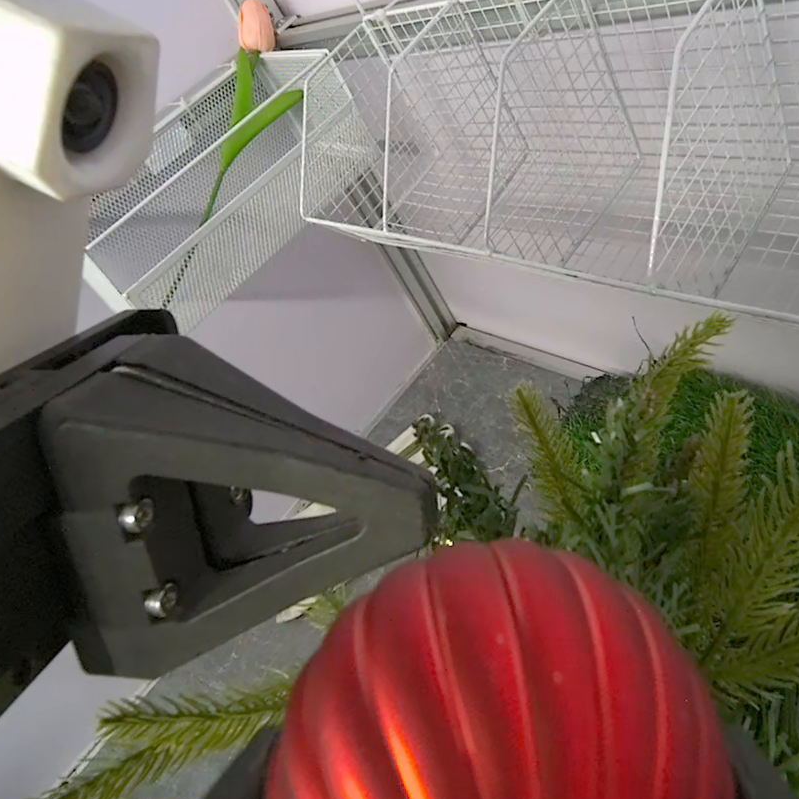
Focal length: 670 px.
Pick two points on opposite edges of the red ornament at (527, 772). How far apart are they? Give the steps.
Real size ≈ 4.9 cm
Endpoints: (268, 772), (729, 772)
Apparent size = 729 - 268 = 461 px
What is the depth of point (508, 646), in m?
0.071
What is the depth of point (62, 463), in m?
0.137
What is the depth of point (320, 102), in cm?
62.1
